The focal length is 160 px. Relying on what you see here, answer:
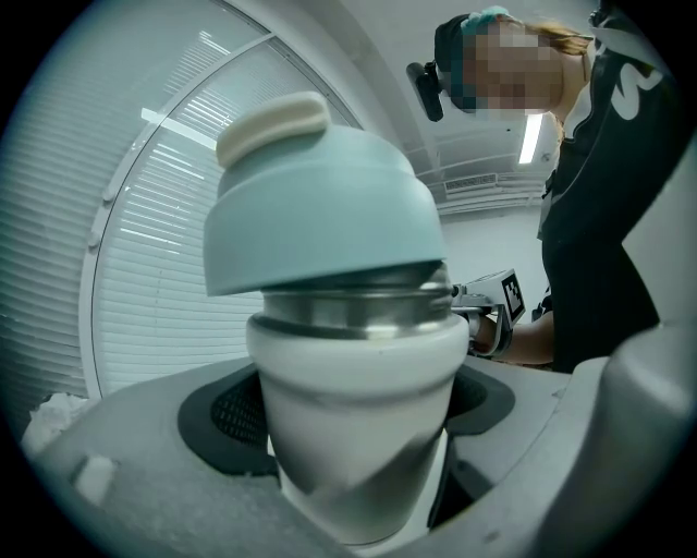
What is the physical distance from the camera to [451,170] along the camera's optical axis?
2.330 metres

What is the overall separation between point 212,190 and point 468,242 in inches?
134.62

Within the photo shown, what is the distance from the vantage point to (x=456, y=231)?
2.739 meters

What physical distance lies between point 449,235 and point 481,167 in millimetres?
1383

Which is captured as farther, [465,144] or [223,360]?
[465,144]

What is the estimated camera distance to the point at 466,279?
2498 mm

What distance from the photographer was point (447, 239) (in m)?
2.802

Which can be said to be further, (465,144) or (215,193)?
(465,144)

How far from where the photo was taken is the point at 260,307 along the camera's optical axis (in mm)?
460

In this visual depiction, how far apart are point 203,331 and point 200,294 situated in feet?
0.304

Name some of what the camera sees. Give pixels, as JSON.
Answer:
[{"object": "steel band", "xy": [349, 307]}]

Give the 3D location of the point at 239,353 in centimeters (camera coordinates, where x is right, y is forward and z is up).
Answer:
(-31.3, 38.7, -21.7)

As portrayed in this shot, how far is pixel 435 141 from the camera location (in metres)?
1.881

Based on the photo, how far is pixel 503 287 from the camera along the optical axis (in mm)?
161

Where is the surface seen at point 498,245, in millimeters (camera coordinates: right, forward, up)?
(2647, 2329, 556)

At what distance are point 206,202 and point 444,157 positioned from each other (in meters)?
3.179

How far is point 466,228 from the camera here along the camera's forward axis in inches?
104.55
